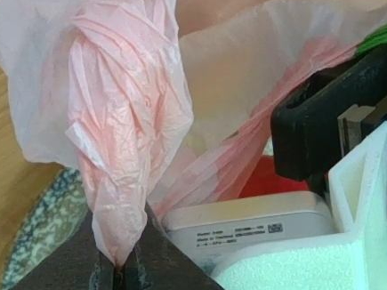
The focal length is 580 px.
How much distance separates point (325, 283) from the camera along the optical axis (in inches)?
5.13

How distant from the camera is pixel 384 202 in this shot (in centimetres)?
15.5

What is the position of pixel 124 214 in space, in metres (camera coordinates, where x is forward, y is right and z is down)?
(0.112, -0.014, 0.013)

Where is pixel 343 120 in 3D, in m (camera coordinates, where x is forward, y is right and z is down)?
(0.157, 0.039, -0.007)

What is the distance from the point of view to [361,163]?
14.7cm

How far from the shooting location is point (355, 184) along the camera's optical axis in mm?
145

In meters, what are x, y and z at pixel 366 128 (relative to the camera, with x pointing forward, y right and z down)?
(0.153, 0.043, -0.004)

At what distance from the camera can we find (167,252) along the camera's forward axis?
102mm

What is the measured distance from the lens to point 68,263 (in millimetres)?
94

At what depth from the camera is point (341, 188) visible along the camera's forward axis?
144 millimetres

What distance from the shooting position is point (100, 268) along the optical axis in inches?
3.70

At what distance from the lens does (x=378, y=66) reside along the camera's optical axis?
180 millimetres
